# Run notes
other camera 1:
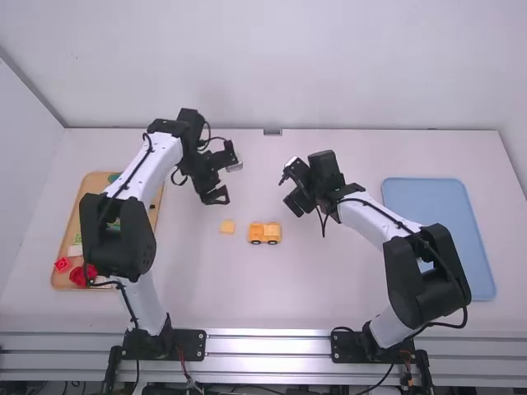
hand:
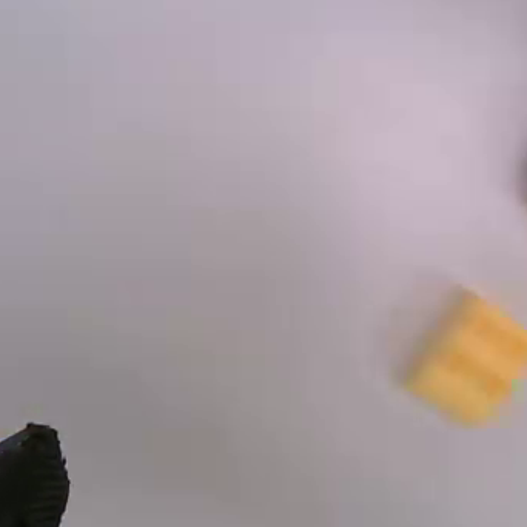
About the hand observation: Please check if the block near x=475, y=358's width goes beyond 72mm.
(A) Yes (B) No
B
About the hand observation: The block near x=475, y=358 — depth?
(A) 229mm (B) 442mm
A
